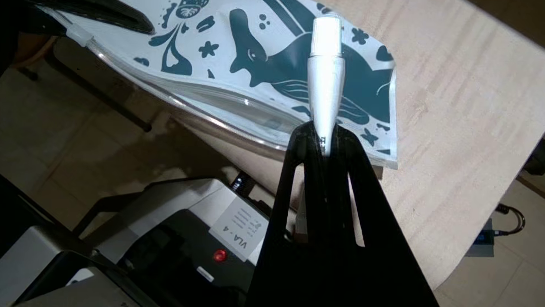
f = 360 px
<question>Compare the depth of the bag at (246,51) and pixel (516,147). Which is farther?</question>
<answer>Pixel (516,147)</answer>
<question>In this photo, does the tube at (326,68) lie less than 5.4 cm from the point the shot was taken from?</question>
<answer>No</answer>
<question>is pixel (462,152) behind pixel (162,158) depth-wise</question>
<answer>No</answer>
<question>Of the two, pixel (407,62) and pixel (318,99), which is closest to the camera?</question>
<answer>Pixel (318,99)</answer>
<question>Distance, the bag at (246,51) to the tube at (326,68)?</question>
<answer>Around 12.2 cm</answer>
